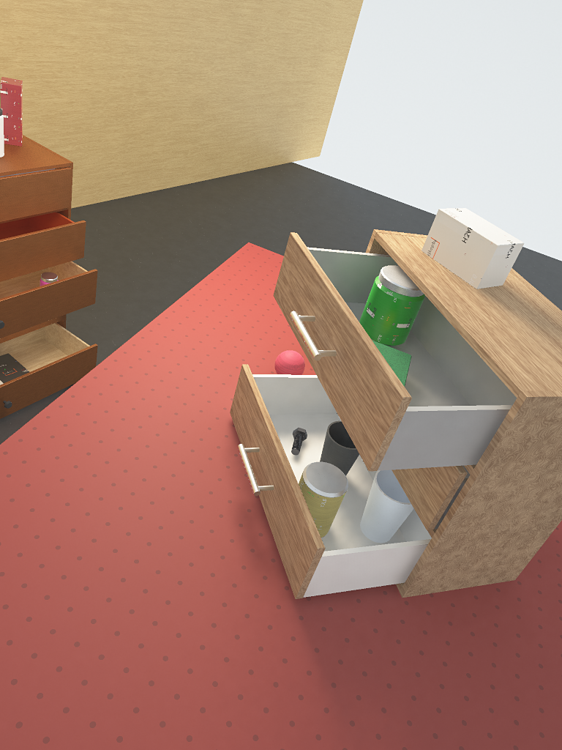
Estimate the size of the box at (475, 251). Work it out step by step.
Actual size ≈ 14.2 cm
Endpoints: (432, 225), (509, 271)
Size in the image = sqrt((509 - 432)^2 + (271 - 225)^2) = 90 px
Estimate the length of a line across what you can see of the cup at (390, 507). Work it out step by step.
Actual size ≈ 6.6 cm
Endpoints: (367, 501), (408, 513)
Size in the image = sqrt((408 - 367)^2 + (513 - 501)^2) = 43 px
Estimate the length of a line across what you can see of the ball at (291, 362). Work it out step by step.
Actual size ≈ 6.1 cm
Endpoints: (275, 362), (304, 362)
Size in the image = 304 - 275 = 29 px
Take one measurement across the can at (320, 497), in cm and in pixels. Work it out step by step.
Actual size ≈ 6.5 cm
Endpoints: (301, 489), (339, 506)
Size in the image = sqrt((339 - 301)^2 + (506 - 489)^2) = 42 px
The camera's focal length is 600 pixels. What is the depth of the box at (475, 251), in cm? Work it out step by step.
Depth = focal length * actual size / size in the image = 600 * 14.2 / 90 = 94.7 cm
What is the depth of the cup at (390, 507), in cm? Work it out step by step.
Depth = focal length * actual size / size in the image = 600 * 6.6 / 43 = 92.1 cm
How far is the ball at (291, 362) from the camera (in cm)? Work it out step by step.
Depth = focal length * actual size / size in the image = 600 * 6.1 / 29 = 126.2 cm
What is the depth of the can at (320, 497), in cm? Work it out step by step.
Depth = focal length * actual size / size in the image = 600 * 6.5 / 42 = 92.9 cm
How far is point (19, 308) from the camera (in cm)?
205.1
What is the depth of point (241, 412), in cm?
111.4
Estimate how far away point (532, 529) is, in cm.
93.5
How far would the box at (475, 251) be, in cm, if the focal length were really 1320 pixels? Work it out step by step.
Depth = focal length * actual size / size in the image = 1320 * 14.2 / 90 = 208.3 cm
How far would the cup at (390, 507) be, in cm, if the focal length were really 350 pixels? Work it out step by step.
Depth = focal length * actual size / size in the image = 350 * 6.6 / 43 = 53.7 cm
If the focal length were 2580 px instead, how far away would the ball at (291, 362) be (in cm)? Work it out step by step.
Depth = focal length * actual size / size in the image = 2580 * 6.1 / 29 = 542.7 cm
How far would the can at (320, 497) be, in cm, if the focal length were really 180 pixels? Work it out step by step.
Depth = focal length * actual size / size in the image = 180 * 6.5 / 42 = 27.9 cm
